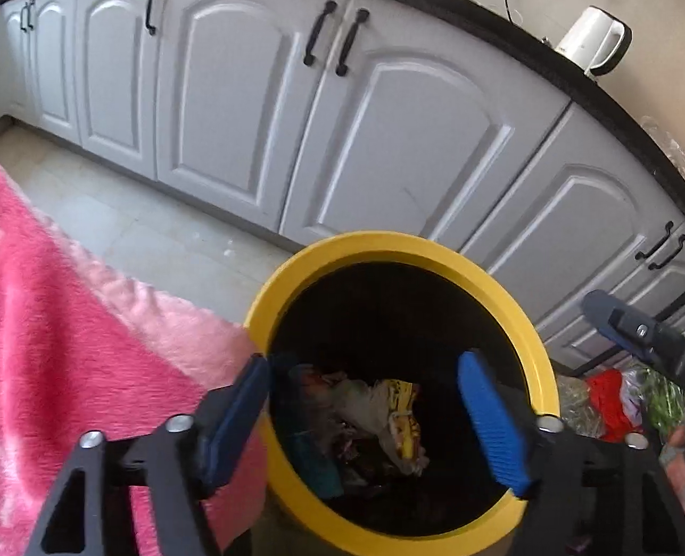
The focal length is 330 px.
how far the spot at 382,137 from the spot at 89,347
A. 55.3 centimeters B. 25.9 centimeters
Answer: A.
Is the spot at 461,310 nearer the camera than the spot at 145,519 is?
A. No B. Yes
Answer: A.
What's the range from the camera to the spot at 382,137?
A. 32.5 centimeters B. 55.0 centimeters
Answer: B.
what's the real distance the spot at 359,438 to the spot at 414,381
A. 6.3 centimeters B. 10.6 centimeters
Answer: B.
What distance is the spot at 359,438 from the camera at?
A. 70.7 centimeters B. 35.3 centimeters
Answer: B.
